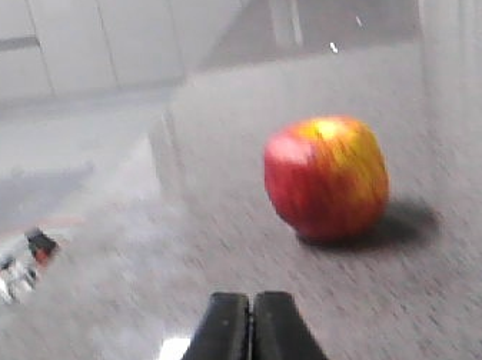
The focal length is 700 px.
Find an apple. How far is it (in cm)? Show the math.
Location: (328, 182)
Endpoints: (311, 118), (341, 240)
Span in pixels = √((341 − 311)² + (240 − 118)²) = 126 px
Real span ≈ 7.4 cm
Depth = focal length × real span ÷ span in pixels = 700 × 7.4 ÷ 126 = 41.1 cm
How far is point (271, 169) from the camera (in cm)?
39.8
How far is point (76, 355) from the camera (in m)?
0.34
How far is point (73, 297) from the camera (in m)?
0.40
